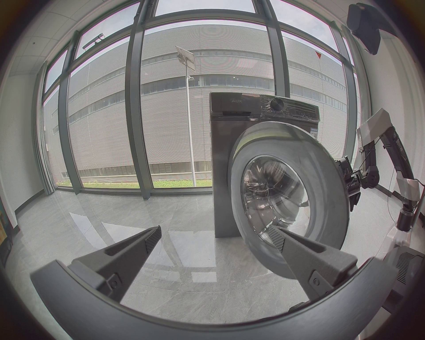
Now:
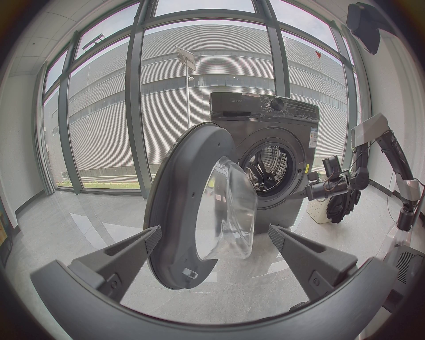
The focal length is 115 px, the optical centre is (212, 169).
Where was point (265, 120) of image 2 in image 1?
[265, 121]
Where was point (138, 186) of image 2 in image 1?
[138, 186]
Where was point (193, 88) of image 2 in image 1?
[192, 88]
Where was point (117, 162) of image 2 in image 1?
[117, 163]
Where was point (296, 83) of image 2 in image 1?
[296, 83]
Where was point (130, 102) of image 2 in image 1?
[129, 102]
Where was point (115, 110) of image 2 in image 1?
[115, 109]
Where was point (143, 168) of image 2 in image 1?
[142, 168]
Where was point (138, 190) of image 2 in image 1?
[138, 190]
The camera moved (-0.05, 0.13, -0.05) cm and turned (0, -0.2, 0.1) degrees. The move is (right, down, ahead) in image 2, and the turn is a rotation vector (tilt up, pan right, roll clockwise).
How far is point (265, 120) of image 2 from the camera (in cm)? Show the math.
Match in image 1: (265, 121)
Lens distortion: too large to triangulate
Estimated depth: about 45.0 cm
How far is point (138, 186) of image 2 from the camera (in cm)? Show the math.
Match in image 1: (138, 186)
Lens distortion: too large to triangulate
Estimated depth: about 129.1 cm
